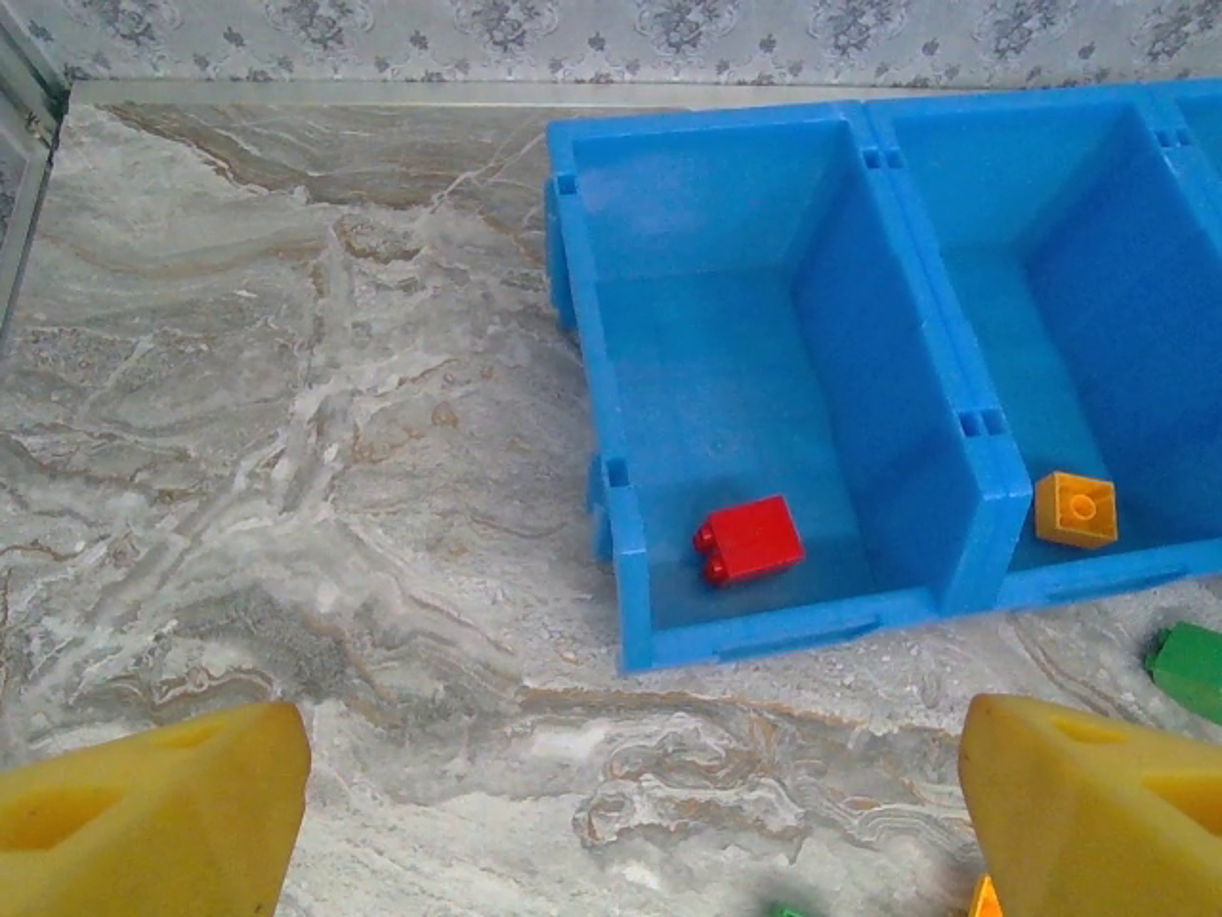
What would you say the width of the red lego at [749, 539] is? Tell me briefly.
roughly 45 mm
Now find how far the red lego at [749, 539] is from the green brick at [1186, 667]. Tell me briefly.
They're about 224 mm apart.
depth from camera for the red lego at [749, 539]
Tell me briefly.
Looks like 353 mm.
